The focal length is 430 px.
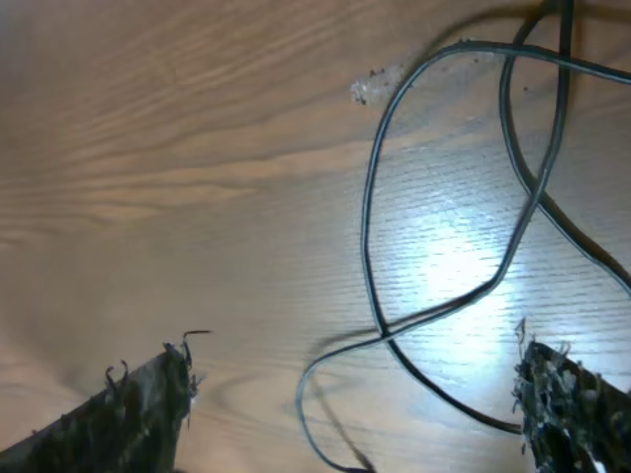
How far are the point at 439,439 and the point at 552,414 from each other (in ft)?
1.036

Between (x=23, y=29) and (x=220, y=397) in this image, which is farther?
(x=220, y=397)

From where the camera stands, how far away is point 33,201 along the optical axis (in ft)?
1.516

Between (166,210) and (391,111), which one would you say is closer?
(391,111)

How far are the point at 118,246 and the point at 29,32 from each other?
19.3 cm

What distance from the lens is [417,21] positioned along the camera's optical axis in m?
0.219

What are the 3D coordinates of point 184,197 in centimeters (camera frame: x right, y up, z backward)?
(-10.7, 3.2, -35.8)

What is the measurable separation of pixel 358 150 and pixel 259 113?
7.3cm

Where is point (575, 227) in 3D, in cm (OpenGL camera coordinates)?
(14.5, 0.5, -22.9)

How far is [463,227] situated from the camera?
0.850 feet

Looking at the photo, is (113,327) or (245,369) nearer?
(245,369)

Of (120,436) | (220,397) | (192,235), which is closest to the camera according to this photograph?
(120,436)

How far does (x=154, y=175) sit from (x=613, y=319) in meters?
0.348

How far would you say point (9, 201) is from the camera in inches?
19.03

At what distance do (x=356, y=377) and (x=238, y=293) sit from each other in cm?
12.6

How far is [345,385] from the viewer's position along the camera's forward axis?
0.376 meters

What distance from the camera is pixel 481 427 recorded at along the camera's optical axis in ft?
1.073

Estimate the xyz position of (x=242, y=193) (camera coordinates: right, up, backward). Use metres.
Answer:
(-0.055, 0.032, -0.327)

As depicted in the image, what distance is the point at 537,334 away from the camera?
0.269m

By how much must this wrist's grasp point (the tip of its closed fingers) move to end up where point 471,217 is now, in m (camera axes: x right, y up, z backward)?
(0.089, 0.046, -0.159)

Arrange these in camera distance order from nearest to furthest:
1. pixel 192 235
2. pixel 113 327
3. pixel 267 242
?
pixel 267 242
pixel 192 235
pixel 113 327

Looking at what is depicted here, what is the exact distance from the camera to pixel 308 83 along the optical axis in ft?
0.862

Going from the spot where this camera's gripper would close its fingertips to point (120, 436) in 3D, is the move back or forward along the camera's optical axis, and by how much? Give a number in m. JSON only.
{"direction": "back", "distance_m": 0.023}

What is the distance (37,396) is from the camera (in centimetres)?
73.2

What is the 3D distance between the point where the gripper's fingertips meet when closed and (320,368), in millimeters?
297

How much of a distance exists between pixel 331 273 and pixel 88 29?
10.07 inches

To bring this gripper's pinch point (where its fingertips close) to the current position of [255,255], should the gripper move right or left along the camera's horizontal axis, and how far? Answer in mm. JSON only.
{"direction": "left", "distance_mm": 53}
